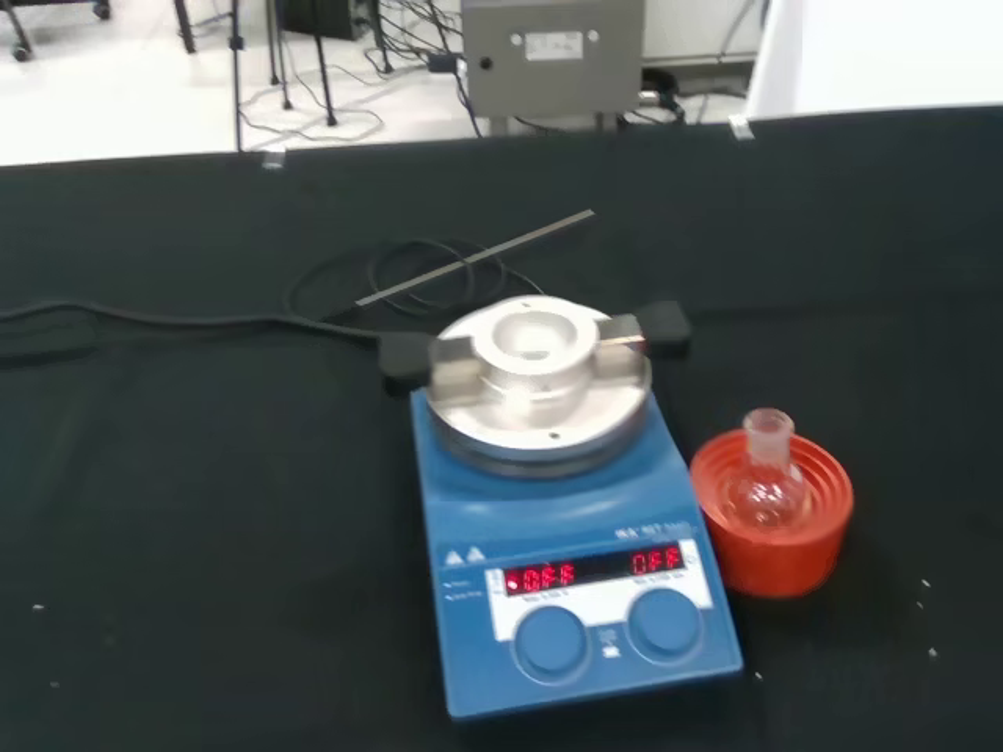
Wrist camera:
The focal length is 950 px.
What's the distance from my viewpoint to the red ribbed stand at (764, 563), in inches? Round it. 22
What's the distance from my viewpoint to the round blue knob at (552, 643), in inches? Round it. 20
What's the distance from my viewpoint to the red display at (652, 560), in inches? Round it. 21
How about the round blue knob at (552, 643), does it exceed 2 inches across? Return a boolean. False
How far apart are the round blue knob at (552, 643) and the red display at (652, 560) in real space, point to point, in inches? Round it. 3
